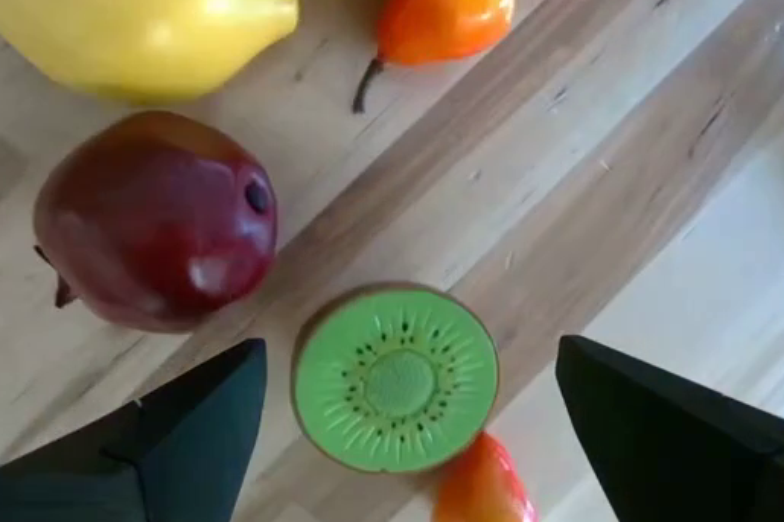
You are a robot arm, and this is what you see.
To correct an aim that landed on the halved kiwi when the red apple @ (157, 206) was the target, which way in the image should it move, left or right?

left

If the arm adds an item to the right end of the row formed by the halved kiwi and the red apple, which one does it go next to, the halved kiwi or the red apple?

the halved kiwi

